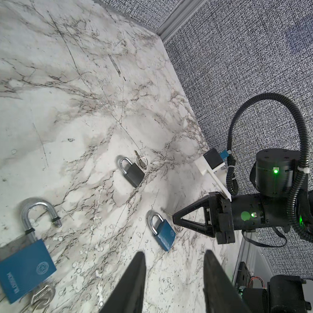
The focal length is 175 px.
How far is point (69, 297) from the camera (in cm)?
18.6
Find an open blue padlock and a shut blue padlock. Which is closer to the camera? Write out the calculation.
Open blue padlock: at (24, 268), depth ≈ 15.8 cm
Shut blue padlock: at (163, 234), depth ≈ 30.2 cm
Depths: 15.8 < 30.2
Closer: open blue padlock
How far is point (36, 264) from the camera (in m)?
0.165
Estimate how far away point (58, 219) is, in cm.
19.6
